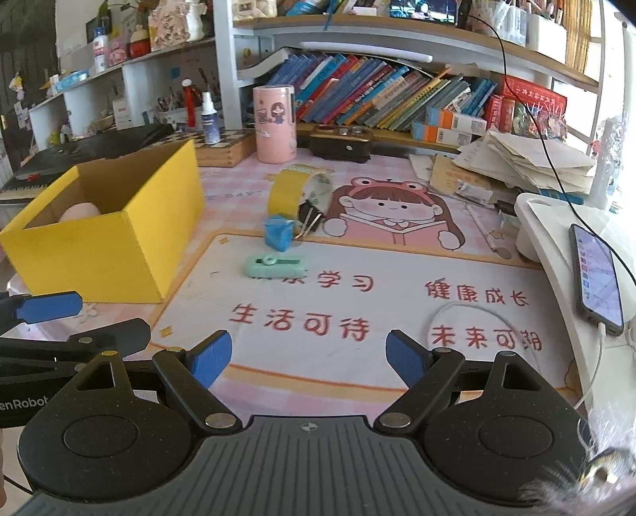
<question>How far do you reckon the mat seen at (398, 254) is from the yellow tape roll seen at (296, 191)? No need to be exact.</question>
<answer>0.15 m</answer>
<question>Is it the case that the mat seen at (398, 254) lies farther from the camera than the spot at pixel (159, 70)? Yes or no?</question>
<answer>No</answer>
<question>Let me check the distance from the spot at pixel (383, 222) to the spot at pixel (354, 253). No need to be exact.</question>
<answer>0.09 m</answer>
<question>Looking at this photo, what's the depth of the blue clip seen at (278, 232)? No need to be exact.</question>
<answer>0.35 m</answer>
